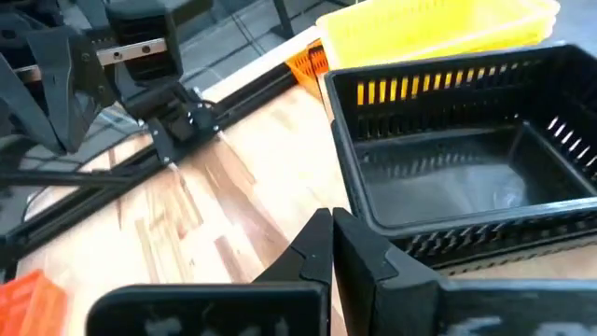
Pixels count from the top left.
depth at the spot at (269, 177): 482 mm.
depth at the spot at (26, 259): 525 mm.
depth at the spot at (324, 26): 280 mm.
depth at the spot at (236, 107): 614 mm.
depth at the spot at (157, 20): 212 mm.
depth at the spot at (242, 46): 2801 mm.
